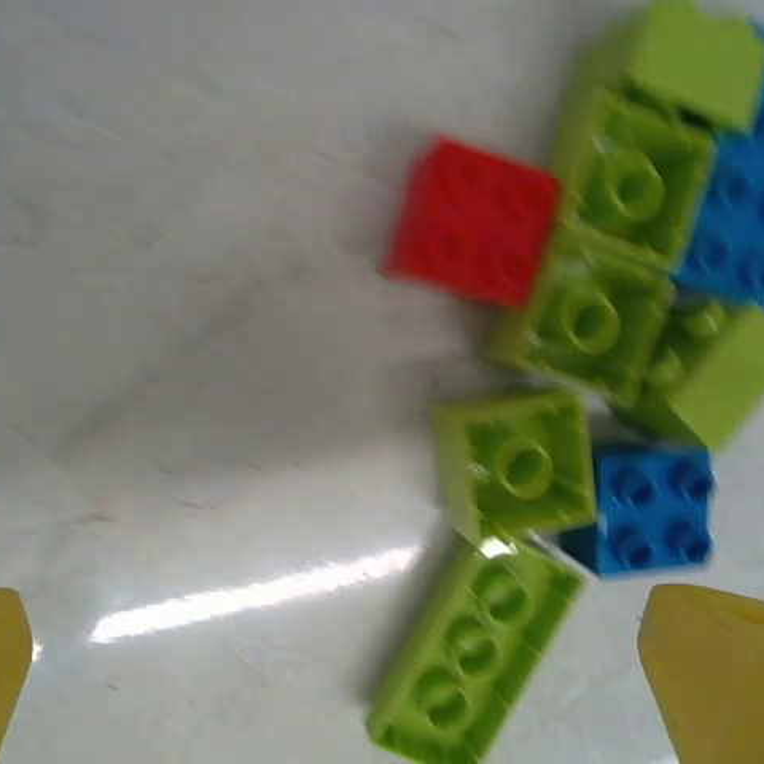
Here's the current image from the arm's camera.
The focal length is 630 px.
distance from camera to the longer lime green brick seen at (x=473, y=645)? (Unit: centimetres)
16.6 cm

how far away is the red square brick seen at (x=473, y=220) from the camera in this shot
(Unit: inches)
5.6 in

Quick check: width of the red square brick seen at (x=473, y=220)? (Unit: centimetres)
3.5 cm

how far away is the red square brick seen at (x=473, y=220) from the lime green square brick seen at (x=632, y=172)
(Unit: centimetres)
4.1 cm

